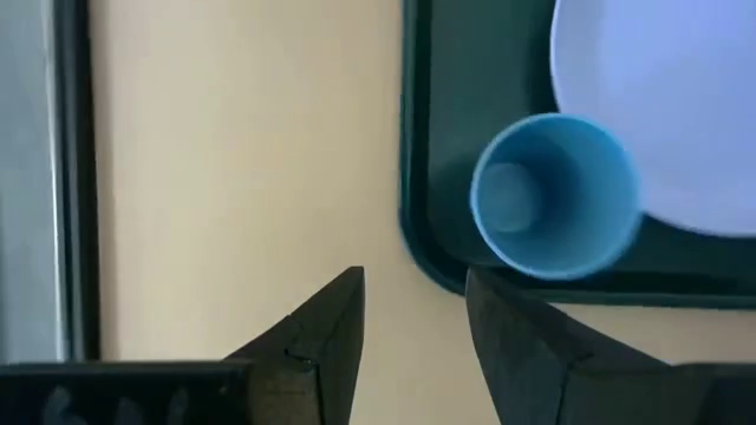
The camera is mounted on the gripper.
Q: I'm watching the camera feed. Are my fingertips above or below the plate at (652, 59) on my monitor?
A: In the image, the fingertips are below the plate at (652, 59).
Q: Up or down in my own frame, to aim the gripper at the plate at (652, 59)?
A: You'd move up.
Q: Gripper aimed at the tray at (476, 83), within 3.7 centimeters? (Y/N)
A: N
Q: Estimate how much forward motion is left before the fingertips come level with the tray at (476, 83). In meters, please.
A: Estimated 0.243 meters.
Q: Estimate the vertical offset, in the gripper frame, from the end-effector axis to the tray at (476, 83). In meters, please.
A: Go 0.051 meters up.
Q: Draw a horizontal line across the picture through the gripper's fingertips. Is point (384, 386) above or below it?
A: Point (384, 386) appears below the gripper's fingertips in the picture.
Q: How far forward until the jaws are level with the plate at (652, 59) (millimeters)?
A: Around 228 millimeters forward.
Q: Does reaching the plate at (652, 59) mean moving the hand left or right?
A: Hmm, right.
